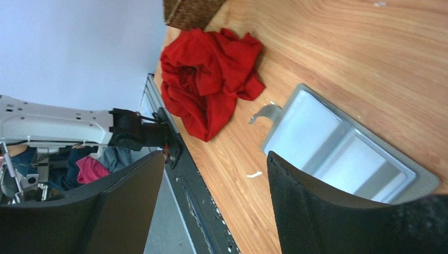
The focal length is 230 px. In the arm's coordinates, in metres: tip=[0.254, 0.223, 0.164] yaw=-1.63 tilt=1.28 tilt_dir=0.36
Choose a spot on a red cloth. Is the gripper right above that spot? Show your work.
Red cloth: pixel (207, 59)
Where the gripper would land: (327, 161)
Gap right in the picture: about -0.178 m
Gap up in the picture: about 0.177 m
Picture right, in the arm's axes = (cos(yaw), sin(yaw)) = (cos(-1.63), sin(-1.63)) = (-0.059, -0.998)
Picture up, in the arm's axes = (-sin(yaw), cos(yaw)) = (0.998, -0.059)
Move = gap right * picture right + gap up * picture up = -0.178 * (-0.059, -0.998) + 0.177 * (0.998, -0.059) = (0.187, 0.167) m
New position = tip + move = (0.254, 0.223) + (0.187, 0.167) = (0.441, 0.390) m
Length of the move = sqrt(0.187^2 + 0.167^2) = 0.251 m
Lined up (within 0.02 m)? 0.251 >= 0.02, so no
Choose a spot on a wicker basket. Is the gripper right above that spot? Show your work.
Wicker basket: pixel (188, 13)
Where the gripper would land: (327, 161)
Gap right in the picture: about -0.228 m
Gap up in the picture: about 0.292 m
Picture right, in the arm's axes = (cos(yaw), sin(yaw)) = (cos(-1.63), sin(-1.63)) = (-0.059, -0.998)
Picture up, in the arm's axes = (-sin(yaw), cos(yaw)) = (0.998, -0.059)
Move = gap right * picture right + gap up * picture up = -0.228 * (-0.059, -0.998) + 0.292 * (0.998, -0.059) = (0.305, 0.210) m
New position = tip + move = (0.254, 0.223) + (0.305, 0.210) = (0.559, 0.433) m
Length of the move = sqrt(0.305^2 + 0.210^2) = 0.370 m
Lined up (within 0.02 m)? 0.370 >= 0.02, so no
